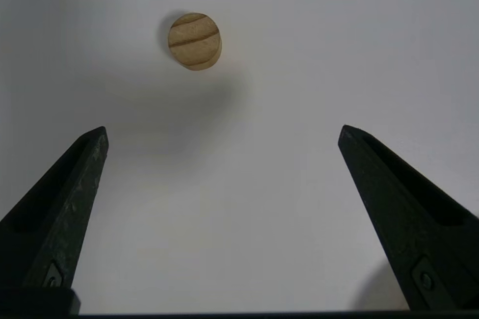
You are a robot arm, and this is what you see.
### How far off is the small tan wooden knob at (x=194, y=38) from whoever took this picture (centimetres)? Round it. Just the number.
19

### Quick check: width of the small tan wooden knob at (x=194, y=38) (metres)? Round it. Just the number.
0.03

